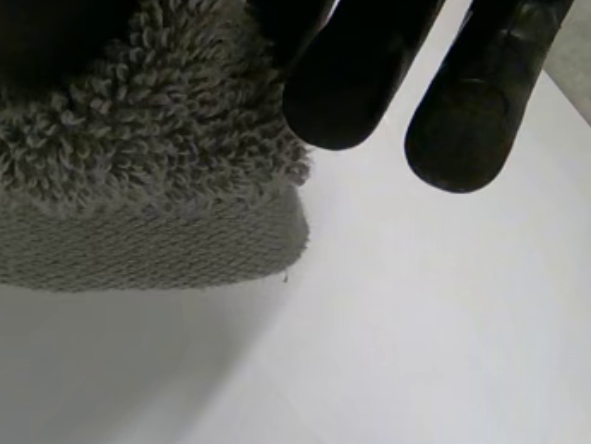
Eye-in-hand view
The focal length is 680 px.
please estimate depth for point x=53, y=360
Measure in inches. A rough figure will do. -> 6
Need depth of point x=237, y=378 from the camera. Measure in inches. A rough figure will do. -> 8
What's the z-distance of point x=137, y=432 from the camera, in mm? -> 166
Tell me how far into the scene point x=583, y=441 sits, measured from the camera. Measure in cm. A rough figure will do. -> 33
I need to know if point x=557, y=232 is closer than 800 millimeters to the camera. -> yes
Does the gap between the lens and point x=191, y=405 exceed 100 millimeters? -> yes
